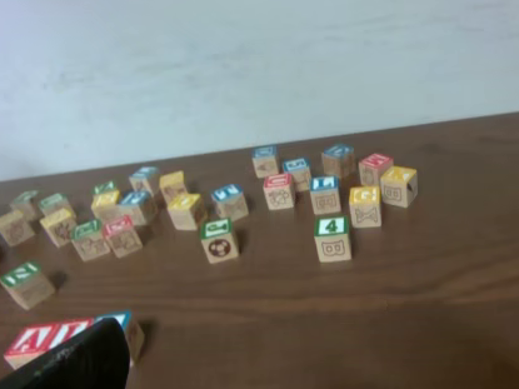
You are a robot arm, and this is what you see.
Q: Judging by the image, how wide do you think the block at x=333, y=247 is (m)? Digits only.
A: 0.029
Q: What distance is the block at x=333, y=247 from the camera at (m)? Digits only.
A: 0.370
